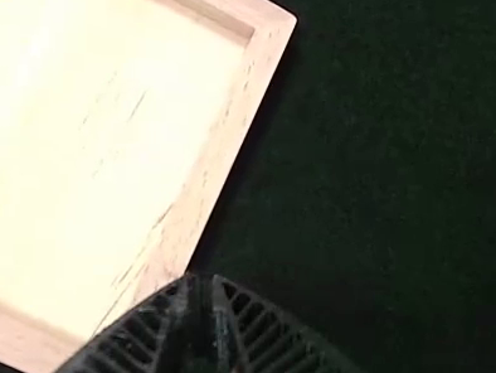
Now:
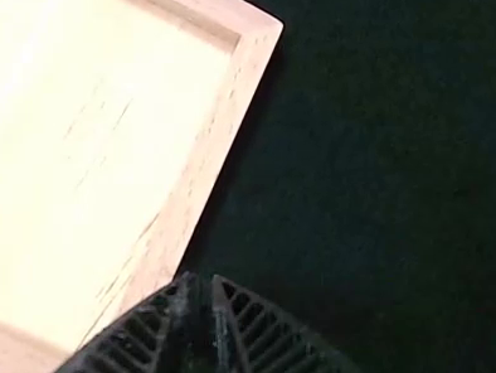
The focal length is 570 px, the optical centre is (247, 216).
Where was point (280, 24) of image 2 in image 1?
[293, 18]
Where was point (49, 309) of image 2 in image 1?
[64, 297]
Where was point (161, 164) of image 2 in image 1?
[175, 155]
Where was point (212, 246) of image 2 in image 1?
[224, 237]
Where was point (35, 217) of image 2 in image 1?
[51, 206]
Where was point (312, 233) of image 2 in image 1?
[324, 225]
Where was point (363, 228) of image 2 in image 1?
[373, 221]
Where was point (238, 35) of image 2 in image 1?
[252, 29]
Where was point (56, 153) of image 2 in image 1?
[71, 143]
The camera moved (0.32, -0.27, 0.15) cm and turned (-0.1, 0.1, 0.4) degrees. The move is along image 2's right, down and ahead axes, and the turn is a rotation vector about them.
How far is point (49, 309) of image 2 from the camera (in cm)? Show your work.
Same point in image 1: (64, 297)
Lens distortion: small
Corrected for the turn = (64, 297) rotated by (0.1, -0.1, -0.4) degrees = (64, 297)
Parallax in x = 64 - 49 = 15 px
Pixels from centre = 64 - 247 = -183 px
Depth = (focal length × move right - pixels from centre × move ahead) / parallax = (570 × 0.32 - (-183) × 0.15) / 15 = (182.4 - (-27.45)) / 15 = 209.85 / 15 = 14.0 cm
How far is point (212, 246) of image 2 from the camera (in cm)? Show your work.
Same point in image 1: (224, 237)
Lens distortion: small
Corrected for the turn = (224, 237) rotated by (0.1, -0.1, -0.4) degrees = (223, 236)
Parallax in x = 223 - 212 = 11 px
Pixels from centre = 223 - 247 = -24 px
Depth = (focal length × move right - pixels from centre × move ahead) / parallax = (570 × 0.32 - (-24) × 0.15) / 11 = (182.4 - (-3.6)) / 11 = 186 / 11 = 16.9 cm
